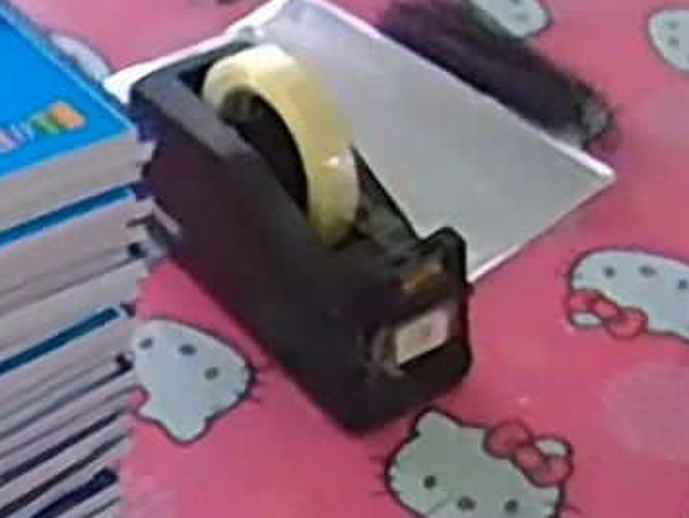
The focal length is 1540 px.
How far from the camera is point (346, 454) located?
2.396ft

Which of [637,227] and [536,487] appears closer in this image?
[536,487]

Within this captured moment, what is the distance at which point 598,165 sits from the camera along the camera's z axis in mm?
904

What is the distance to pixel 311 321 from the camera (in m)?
0.776

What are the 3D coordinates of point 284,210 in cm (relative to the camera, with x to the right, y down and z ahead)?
(-2.9, -2.4, 75.3)

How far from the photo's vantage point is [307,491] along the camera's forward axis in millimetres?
716

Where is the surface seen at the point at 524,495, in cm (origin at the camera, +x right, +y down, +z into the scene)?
(8.3, 10.9, 72.1)

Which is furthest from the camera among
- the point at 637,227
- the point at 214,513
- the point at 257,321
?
the point at 637,227

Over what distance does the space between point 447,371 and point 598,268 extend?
140mm

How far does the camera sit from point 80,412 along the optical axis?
52.2cm

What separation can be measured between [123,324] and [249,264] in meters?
0.277

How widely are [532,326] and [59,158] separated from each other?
42.0 cm

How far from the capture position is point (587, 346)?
0.802m

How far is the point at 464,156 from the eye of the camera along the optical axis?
906 mm

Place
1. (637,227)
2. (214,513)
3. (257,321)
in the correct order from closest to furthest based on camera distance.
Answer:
(214,513) < (257,321) < (637,227)

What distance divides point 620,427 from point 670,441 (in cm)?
2.4

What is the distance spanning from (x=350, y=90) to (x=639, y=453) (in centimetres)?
31.7

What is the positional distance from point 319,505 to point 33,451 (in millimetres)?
219

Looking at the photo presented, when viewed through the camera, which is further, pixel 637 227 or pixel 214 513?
pixel 637 227

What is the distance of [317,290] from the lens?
2.490 feet

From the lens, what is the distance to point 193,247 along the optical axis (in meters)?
0.800

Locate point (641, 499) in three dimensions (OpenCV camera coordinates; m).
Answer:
(0.137, 0.111, 0.728)

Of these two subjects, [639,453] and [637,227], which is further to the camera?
[637,227]
